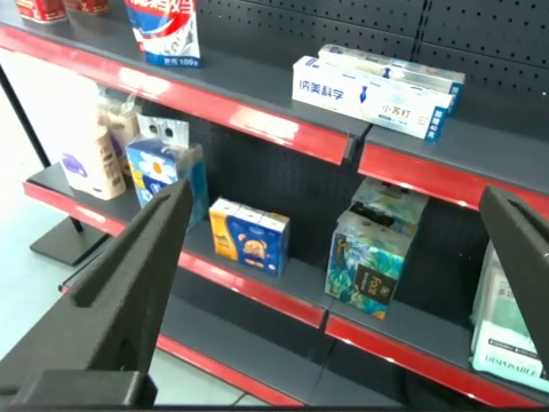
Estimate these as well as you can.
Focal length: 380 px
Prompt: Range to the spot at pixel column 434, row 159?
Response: 18 inches.

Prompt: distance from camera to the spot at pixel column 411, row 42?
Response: 26 inches.

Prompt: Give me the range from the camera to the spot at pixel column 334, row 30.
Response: 28 inches.

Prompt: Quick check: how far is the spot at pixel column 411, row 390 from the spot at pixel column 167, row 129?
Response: 36 inches.

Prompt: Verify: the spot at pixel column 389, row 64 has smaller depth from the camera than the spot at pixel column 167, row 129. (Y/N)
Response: Y.

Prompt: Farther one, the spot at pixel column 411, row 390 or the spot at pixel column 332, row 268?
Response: The spot at pixel column 411, row 390.

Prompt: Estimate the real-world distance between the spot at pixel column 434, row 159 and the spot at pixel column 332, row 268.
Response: 13 inches.

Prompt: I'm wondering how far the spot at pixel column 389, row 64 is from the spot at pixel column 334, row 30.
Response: 8 inches.

